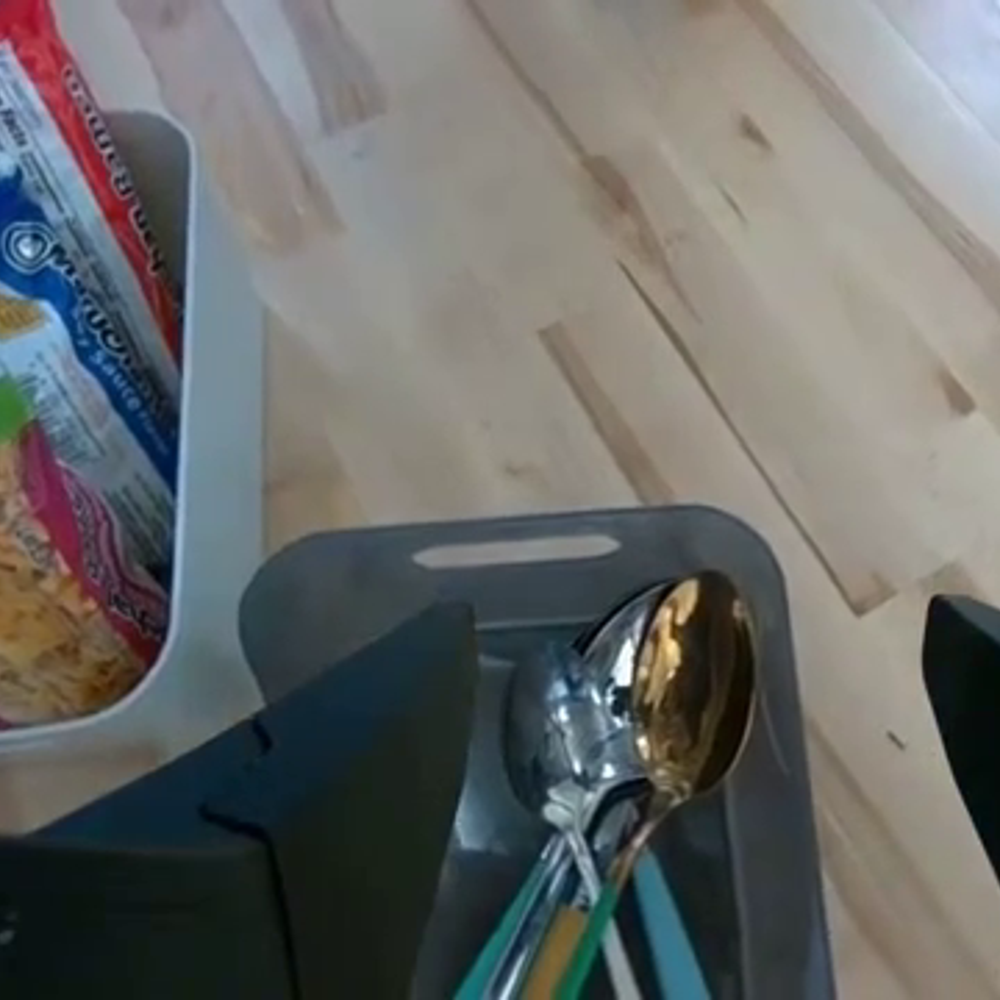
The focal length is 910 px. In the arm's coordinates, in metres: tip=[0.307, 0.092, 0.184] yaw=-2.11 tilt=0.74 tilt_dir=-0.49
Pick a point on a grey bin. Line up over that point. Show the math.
Grey bin: at (765, 601)
Going straight down, the gripper lands at: (697, 768)
Error right in the picture ≈ 0.018 m
Error up in the picture ≈ 0.041 m
Picture right, in the arm's axes = (cos(yaw), sin(yaw)) = (cos(-2.11), sin(-2.11)) = (-0.513, -0.858)
Picture up, in the arm's axes = (-sin(yaw), cos(yaw)) = (0.858, -0.513)
Move = error right * picture right + error up * picture up = 0.018 * (-0.513, -0.858) + 0.041 * (0.858, -0.513) = (0.026, -0.036) m
Goal = tip + move = (0.307, 0.092) + (0.026, -0.036) = (0.333, 0.056) m
Length of the move = sqrt(0.026^2 + (-0.036)^2) = 0.044 m
Lined up before moving (within 0.02 m)? 0.044 >= 0.02, so no
